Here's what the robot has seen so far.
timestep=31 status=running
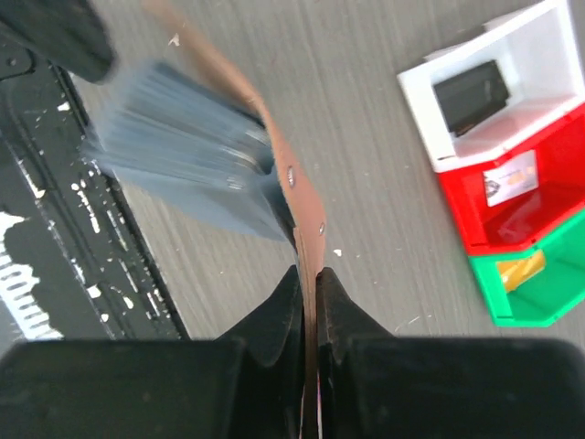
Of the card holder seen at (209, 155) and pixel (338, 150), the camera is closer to the card holder seen at (209, 155).
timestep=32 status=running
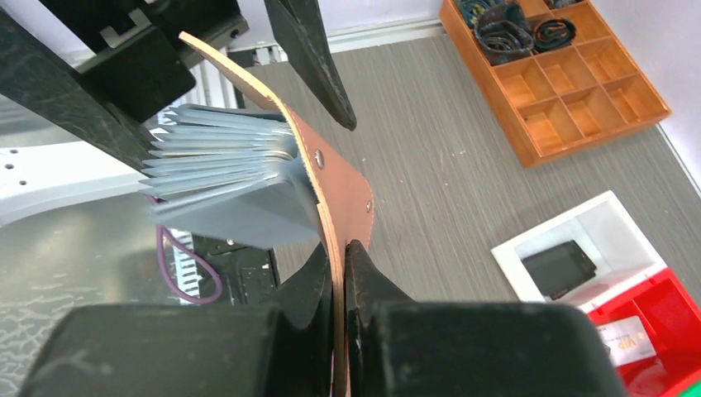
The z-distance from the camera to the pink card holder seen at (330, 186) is 0.125 meters.
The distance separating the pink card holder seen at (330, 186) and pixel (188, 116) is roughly 0.058 meters.
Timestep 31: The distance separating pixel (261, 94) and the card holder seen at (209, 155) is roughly 0.308 meters.
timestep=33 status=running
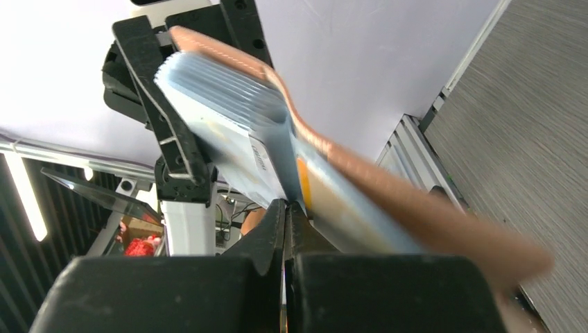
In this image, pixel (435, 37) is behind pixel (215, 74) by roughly 0.412 meters.
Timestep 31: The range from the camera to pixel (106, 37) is 0.078 meters.
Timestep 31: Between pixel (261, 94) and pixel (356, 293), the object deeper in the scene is pixel (356, 293).
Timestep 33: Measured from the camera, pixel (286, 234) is 0.101 meters away.
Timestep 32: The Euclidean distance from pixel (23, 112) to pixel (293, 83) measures 0.443 meters.
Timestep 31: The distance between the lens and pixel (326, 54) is 0.416 meters.
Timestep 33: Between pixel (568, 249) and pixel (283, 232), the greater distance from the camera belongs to pixel (568, 249).
